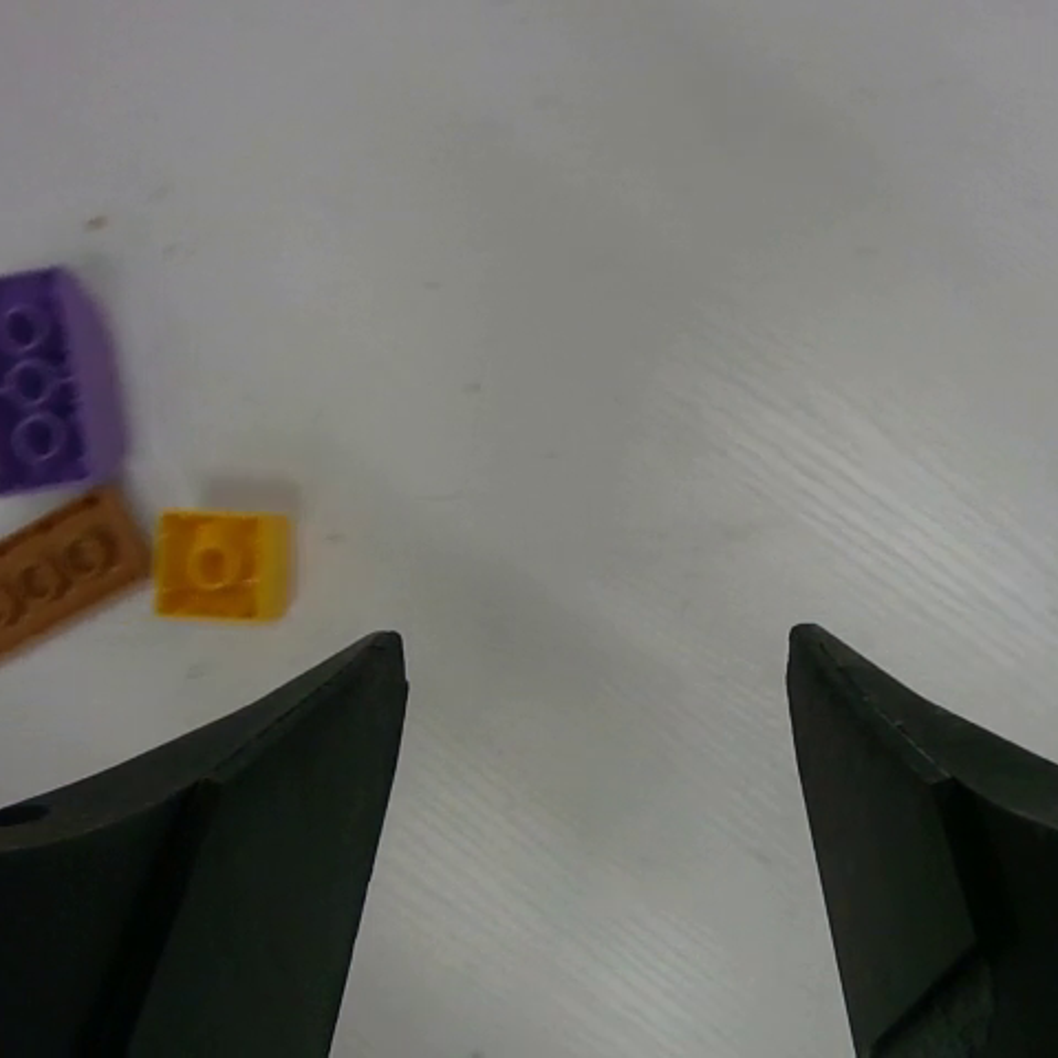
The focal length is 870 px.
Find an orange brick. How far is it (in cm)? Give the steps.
Position in the image: (80, 556)
Edge pixels: (15, 534), (64, 623)
Apparent size = √((64 - 15)² + (623 - 534)²) = 102 px
Physical size ≈ 3.1 cm
Depth = focal length · physical size / apparent size = 870 · 3.1 / 102 = 26.4 cm
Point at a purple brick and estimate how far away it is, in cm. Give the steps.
Position in the image: (40, 351)
Edge pixels: (27, 271), (62, 482)
Apparent size = √((62 - 27)² + (482 - 271)²) = 214 px
Physical size ≈ 6.2 cm
Depth = focal length · physical size / apparent size = 870 · 6.2 / 214 = 25.2 cm
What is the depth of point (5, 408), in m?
0.251
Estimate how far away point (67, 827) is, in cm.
7.0
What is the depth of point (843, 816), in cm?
11.3
